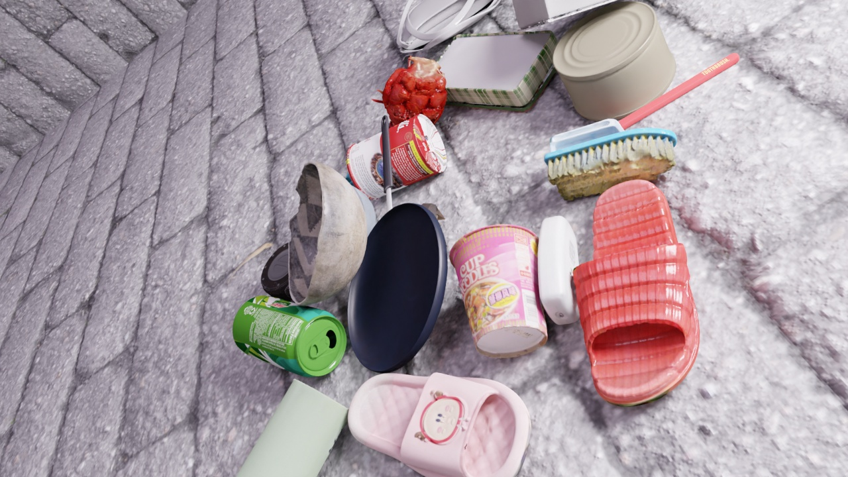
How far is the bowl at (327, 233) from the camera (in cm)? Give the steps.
Opposite edges: (326, 165), (299, 305)
Physical size ≈ 17.8 cm
Size in pixels = √((326 - 299)² + (305 - 165)²) = 143 px
Focal length ≈ 610 px
Distance from the camera = focal length · physical size / size in pixels = 610 · 17.8 / 143 = 75.9 cm
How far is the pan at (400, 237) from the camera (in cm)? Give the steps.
Opposite edges: (386, 116), (376, 371)
Physical size ≈ 31.3 cm
Size in pixels = √((386 - 376)² + (371 - 116)²) = 255 px
Distance from the camera = focal length · physical size / size in pixels = 610 · 31.3 / 255 = 74.9 cm
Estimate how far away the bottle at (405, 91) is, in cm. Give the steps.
Opposite edges: (372, 99), (446, 99)
Physical size ≈ 11.0 cm
Size in pixels = 446 - 372 = 74 px
Distance from the camera = focal length · physical size / size in pixels = 610 · 11.0 / 74 = 90.7 cm
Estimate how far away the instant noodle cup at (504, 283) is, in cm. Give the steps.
Opposite edges: (498, 224), (498, 358)
Physical size ≈ 13.5 cm
Size in pixels = 358 - 224 = 134 px
Distance from the camera = focal length · physical size / size in pixels = 610 · 13.5 / 134 = 61.5 cm
